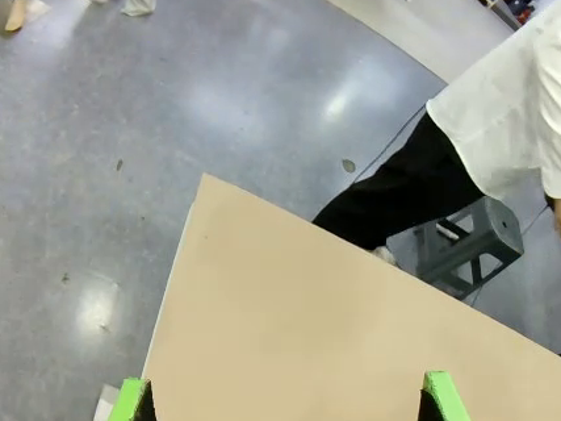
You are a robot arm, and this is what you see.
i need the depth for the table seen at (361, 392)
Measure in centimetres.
Approximately 50.5 centimetres.
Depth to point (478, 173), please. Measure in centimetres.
Approximately 92.6 centimetres.
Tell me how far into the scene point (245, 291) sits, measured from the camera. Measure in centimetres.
Approximately 49.5 centimetres.
